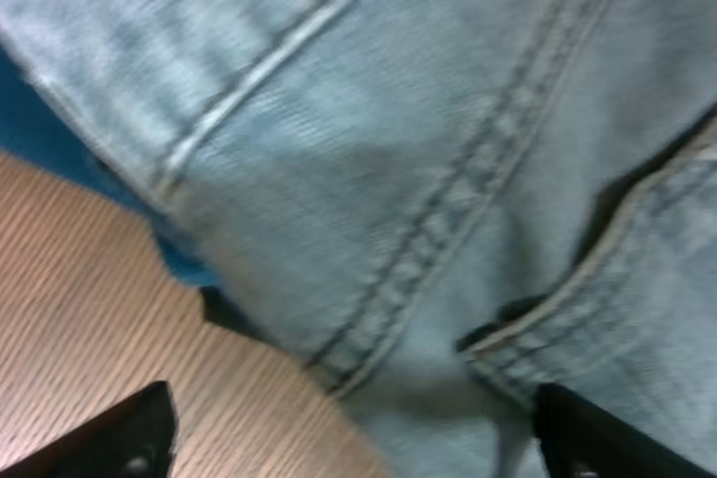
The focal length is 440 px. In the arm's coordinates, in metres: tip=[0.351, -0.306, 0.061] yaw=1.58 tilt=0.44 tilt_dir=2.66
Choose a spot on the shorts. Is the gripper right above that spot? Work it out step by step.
Shorts: at (478, 163)
Spot straight below the gripper: (364, 404)
Error right in the image ≈ 0.016 m
Error up in the image ≈ 0.050 m
Image right, in the arm's axes = (cos(yaw), sin(yaw)) = (cos(1.58), sin(1.58)) = (-0.009, 1.000)
Image up, in the arm's axes = (-sin(yaw), cos(yaw)) = (-1.000, -0.009)
Move = error right * image right + error up * image up = 0.016 * (-0.009, 1.000) + 0.050 * (-1.000, -0.009) = (-0.050, 0.016) m
Target = tip + move = (0.351, -0.306) + (-0.050, 0.016) = (0.301, -0.290) m
Distance to move = sqrt((-0.050)^2 + 0.016^2) = 0.052 m
Lined up (within 0.02 m)? 0.052 >= 0.02, so no
